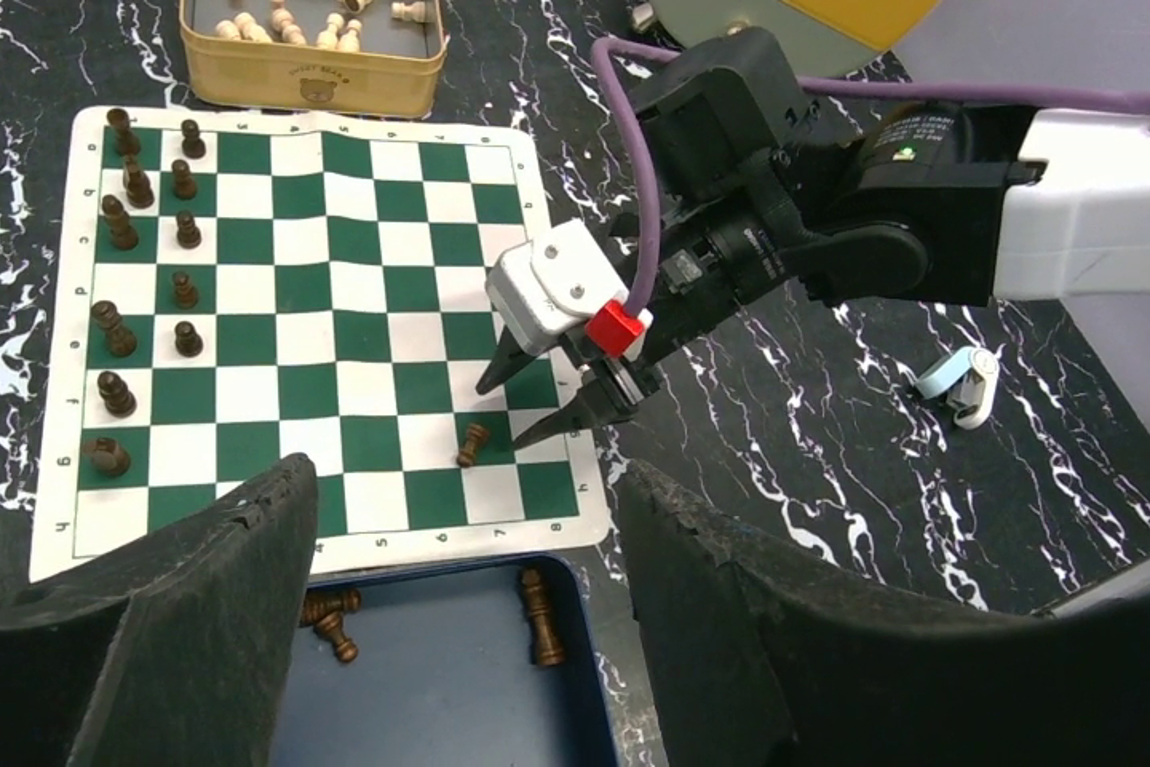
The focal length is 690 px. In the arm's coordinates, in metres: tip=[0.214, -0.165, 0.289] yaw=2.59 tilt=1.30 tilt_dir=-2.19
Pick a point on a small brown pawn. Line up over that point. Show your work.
Small brown pawn: at (331, 623)
Where the gripper would land: (358, 607)
Gap right in the image ~ -0.014 m
Gap up in the image ~ -0.009 m
Image right, in the arm's axes = (cos(yaw), sin(yaw)) = (cos(2.59), sin(2.59)) = (-0.852, 0.524)
Image up, in the arm's axes = (-sin(yaw), cos(yaw)) = (-0.524, -0.852)
Move = gap right * image right + gap up * image up = -0.014 * (-0.852, 0.524) + (-0.009) * (-0.524, -0.852) = (0.017, 0.000) m
New position = tip + move = (0.214, -0.165) + (0.017, 0.000) = (0.231, -0.165) m
Distance to move = sqrt(0.017**2 + 0.000**2) = 0.017 m
Already lined up (within 0.02 m)? 0.017 < 0.02, so yes
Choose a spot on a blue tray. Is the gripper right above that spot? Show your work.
Blue tray: at (444, 699)
Where the gripper would land: (358, 607)
Gap right in the image ~ 0.052 m
Gap up in the image ~ -0.047 m
Image right, in the arm's axes = (cos(yaw), sin(yaw)) = (cos(2.59), sin(2.59)) = (-0.852, 0.524)
Image up, in the arm's axes = (-sin(yaw), cos(yaw)) = (-0.524, -0.852)
Move = gap right * image right + gap up * image up = 0.052 * (-0.852, 0.524) + (-0.047) * (-0.524, -0.852) = (-0.020, 0.067) m
New position = tip + move = (0.214, -0.165) + (-0.020, 0.067) = (0.194, -0.098) m
Distance to move = sqrt((-0.020)**2 + 0.067**2) = 0.070 m
Lined up (within 0.02 m)? 0.070 >= 0.02, so no
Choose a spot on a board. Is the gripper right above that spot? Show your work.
Board: at (363, 214)
Where the gripper would land: (358, 607)
Gap right in the image ~ -0.016 m
Gap up in the image ~ 0.270 m
Image right, in the arm's axes = (cos(yaw), sin(yaw)) = (cos(2.59), sin(2.59)) = (-0.852, 0.524)
Image up, in the arm's axes = (-sin(yaw), cos(yaw)) = (-0.524, -0.852)
Move = gap right * image right + gap up * image up = -0.016 * (-0.852, 0.524) + 0.270 * (-0.524, -0.852) = (-0.128, -0.238) m
New position = tip + move = (0.214, -0.165) + (-0.128, -0.238) = (0.086, -0.403) m
Distance to move = sqrt((-0.128)**2 + (-0.238)**2) = 0.270 m
Lined up (within 0.02 m)? 0.270 >= 0.02, so no
